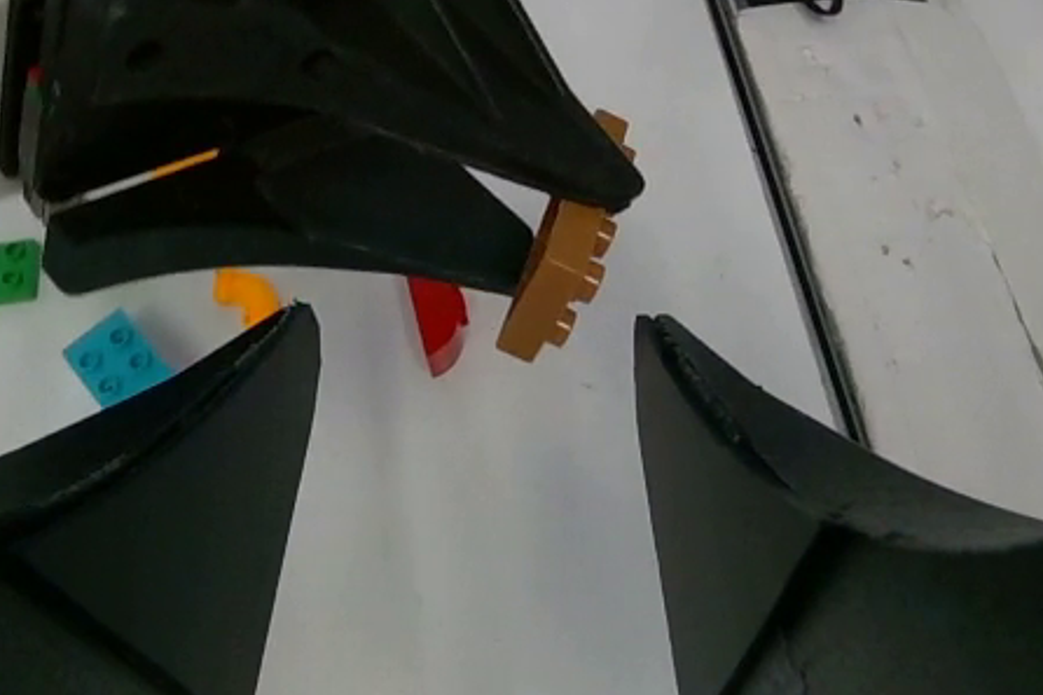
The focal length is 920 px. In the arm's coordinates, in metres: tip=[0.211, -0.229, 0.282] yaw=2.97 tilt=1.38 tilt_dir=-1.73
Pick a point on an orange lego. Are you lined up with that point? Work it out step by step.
Orange lego: pixel (576, 235)
Spot straight below the gripper: (532, 571)
Gap right in the picture ≈ 0.018 m
Gap up in the picture ≈ 0.039 m
Picture right, in the arm's axes = (cos(yaw), sin(yaw)) = (cos(2.97), sin(2.97)) = (-0.985, 0.171)
Picture up, in the arm's axes = (-sin(yaw), cos(yaw)) = (-0.171, -0.985)
Move = gap right × picture right + gap up × picture up = 0.018 × (-0.985, 0.171) + 0.039 × (-0.171, -0.985) = (-0.024, -0.035) m
Target = tip + move = (0.211, -0.229) + (-0.024, -0.035) = (0.187, -0.264) m
Length of the move = √((-0.024)² + (-0.035)²) = 0.042 m
Lined up (within 0.02 m)? 0.042 ≥ 0.02, so no
